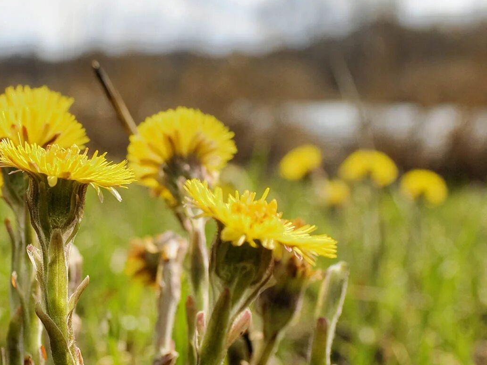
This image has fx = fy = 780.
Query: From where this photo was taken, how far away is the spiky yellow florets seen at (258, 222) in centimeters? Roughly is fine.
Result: About 14 centimetres.
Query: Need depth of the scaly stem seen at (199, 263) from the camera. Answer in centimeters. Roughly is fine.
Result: 17 centimetres, roughly.
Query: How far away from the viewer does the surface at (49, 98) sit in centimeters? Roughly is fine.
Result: The camera is 16 centimetres from the surface at (49, 98).
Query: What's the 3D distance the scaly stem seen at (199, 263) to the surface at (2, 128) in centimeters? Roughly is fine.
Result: Close to 5 centimetres.
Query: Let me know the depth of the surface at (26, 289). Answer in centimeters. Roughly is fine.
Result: Looks like 16 centimetres.
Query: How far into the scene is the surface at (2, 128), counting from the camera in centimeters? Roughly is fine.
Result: It's about 15 centimetres away.
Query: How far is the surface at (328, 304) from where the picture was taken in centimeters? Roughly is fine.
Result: I'd estimate 17 centimetres.
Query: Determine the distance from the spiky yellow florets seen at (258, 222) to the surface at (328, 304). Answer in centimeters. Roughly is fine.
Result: About 4 centimetres, straight-line.
